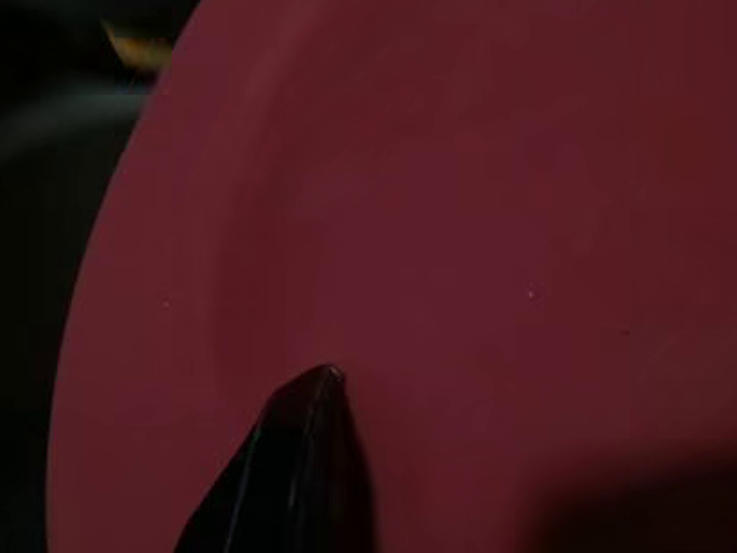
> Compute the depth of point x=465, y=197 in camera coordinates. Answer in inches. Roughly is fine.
4 in
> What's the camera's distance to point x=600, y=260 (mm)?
96 mm
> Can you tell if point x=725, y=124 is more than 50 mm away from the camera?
yes
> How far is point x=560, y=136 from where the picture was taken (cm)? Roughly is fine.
10 cm
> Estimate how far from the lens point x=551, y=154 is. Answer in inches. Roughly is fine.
4 in
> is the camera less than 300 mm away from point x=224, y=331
yes
